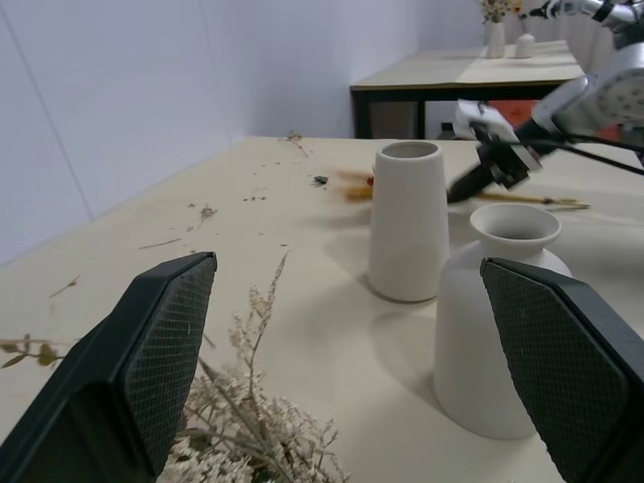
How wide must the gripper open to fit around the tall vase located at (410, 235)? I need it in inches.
2.6
